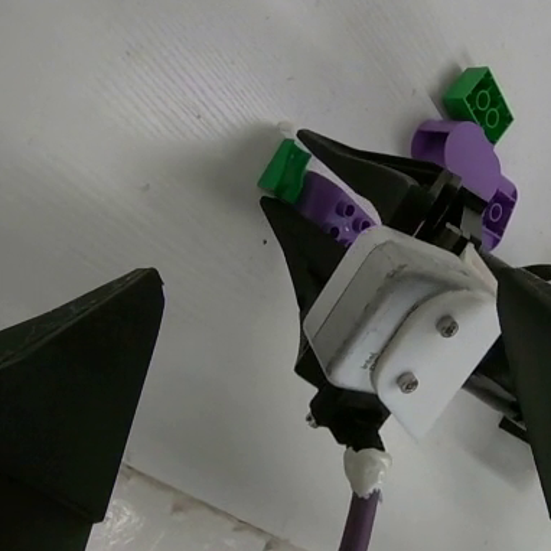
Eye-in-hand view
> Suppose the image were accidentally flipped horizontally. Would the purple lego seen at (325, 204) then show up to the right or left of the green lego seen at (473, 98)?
right
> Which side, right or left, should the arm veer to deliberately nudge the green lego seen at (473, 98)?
right
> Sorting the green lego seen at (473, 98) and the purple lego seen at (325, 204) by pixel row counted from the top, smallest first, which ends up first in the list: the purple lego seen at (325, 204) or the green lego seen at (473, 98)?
the green lego
